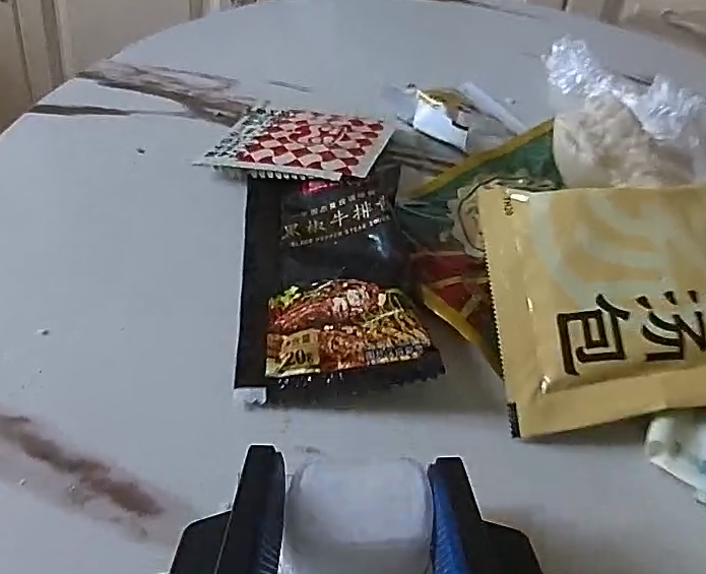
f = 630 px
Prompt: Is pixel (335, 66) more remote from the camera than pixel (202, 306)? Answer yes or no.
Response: Yes.

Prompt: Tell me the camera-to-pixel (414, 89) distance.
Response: From where the picture was taken, pixel (414, 89) is about 0.290 m away.

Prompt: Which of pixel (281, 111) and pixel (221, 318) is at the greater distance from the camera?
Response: Checking pixel (281, 111) against pixel (221, 318), the farther from the camera turns out to be pixel (281, 111).

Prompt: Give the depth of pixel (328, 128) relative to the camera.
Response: From where the picture was taken, pixel (328, 128) is about 0.266 m away.

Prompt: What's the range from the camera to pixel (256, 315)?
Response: In camera coordinates, pixel (256, 315) has a depth of 0.188 m.

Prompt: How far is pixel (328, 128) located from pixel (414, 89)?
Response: Pixel (328, 128) and pixel (414, 89) are 0.052 m apart.

